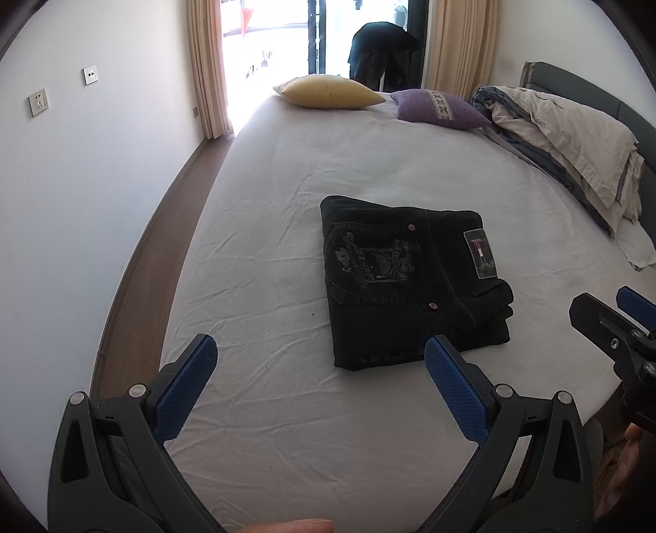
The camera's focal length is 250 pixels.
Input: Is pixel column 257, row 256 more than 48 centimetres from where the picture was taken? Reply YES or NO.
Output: NO.
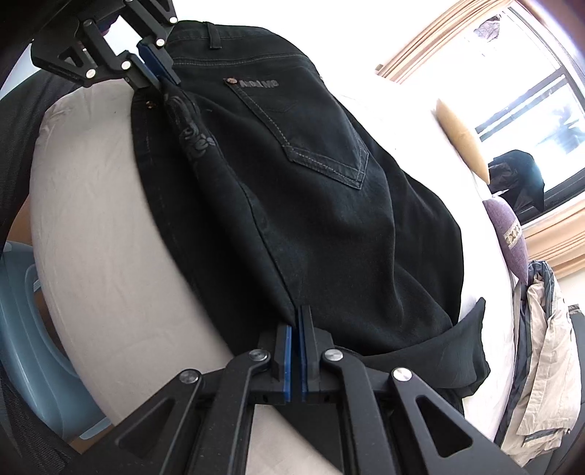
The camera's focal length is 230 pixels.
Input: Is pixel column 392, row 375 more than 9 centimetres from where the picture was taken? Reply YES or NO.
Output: NO.
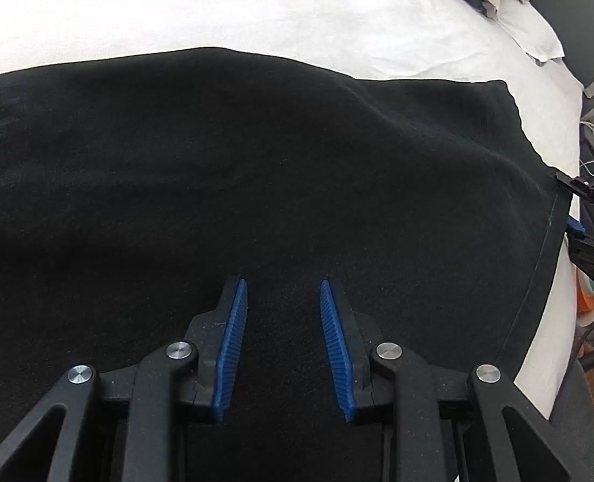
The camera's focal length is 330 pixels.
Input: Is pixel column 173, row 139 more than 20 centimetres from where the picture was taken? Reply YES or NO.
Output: NO.
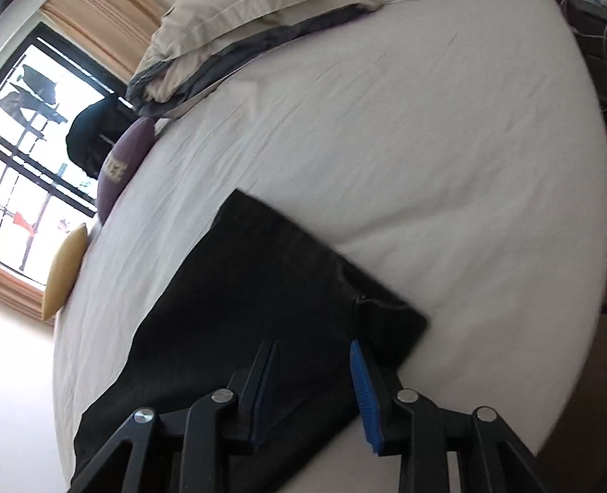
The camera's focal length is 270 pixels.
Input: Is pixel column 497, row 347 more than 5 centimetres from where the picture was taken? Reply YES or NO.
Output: YES.
